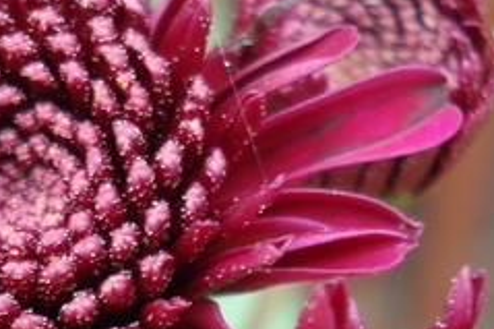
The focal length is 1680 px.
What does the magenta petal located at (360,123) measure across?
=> roughly 0.5 cm
